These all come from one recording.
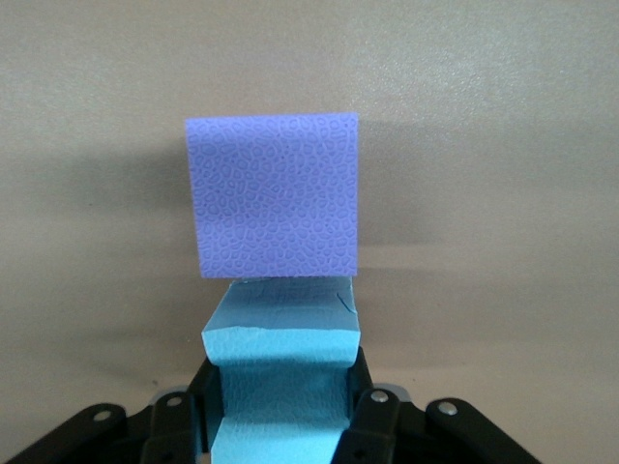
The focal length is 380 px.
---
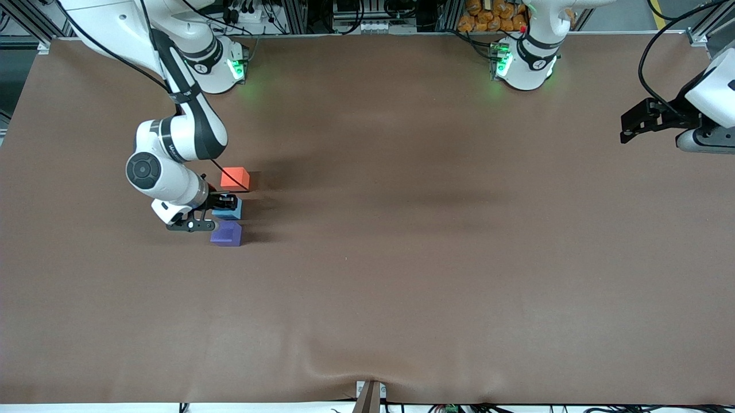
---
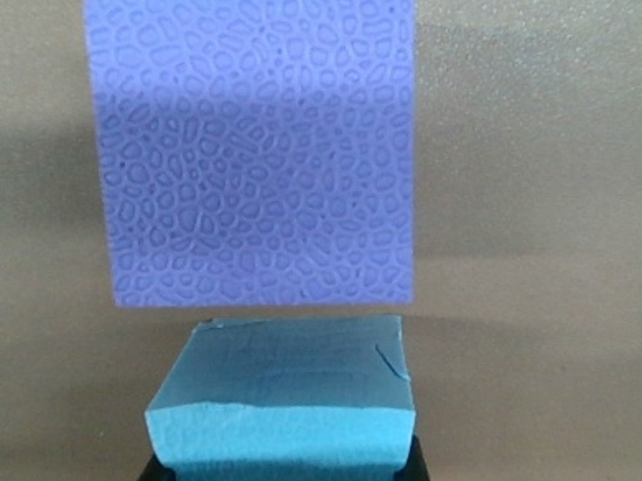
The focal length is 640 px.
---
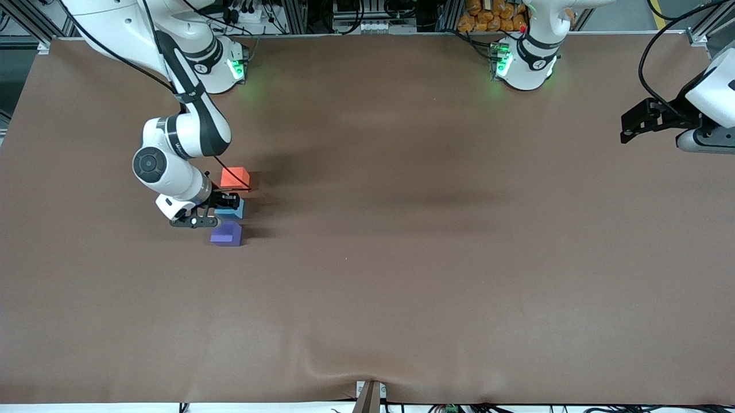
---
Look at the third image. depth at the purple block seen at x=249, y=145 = 4.6 inches
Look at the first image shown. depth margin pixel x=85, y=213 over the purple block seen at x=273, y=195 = 2.6 inches
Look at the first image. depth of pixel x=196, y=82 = 7.0 inches
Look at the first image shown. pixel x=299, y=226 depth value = 5.2 inches
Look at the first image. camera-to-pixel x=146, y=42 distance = 6.8 inches
